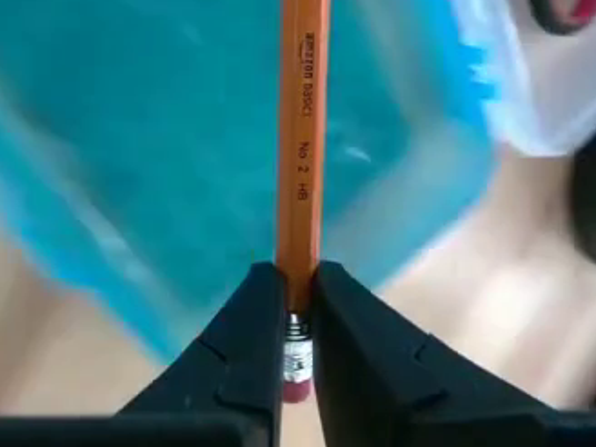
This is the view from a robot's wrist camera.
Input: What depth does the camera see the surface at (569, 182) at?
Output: The camera is separated from the surface at (569, 182) by 11.5 in.
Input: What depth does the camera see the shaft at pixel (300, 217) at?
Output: The camera is separated from the shaft at pixel (300, 217) by 3.8 in.
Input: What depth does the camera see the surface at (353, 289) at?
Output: The camera is separated from the surface at (353, 289) by 3.7 in.
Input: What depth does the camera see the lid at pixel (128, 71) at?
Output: The camera is separated from the lid at pixel (128, 71) by 6.7 in.
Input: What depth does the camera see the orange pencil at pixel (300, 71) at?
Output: The camera is separated from the orange pencil at pixel (300, 71) by 3.5 in.
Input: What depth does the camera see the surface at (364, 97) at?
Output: The camera is separated from the surface at (364, 97) by 8.4 in.
